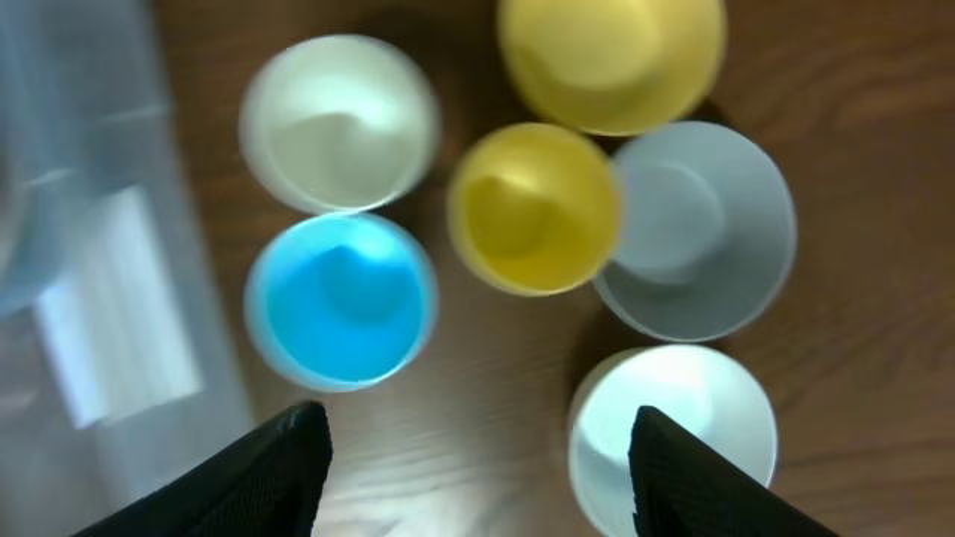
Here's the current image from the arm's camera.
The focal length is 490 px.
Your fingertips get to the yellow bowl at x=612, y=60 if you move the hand 9 centimeters right, 6 centimeters up and 26 centimeters forward.
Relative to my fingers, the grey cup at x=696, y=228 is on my right.
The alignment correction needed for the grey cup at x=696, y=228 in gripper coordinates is 14 centimeters right and 4 centimeters down.
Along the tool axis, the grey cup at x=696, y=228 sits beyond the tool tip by 22 centimeters.
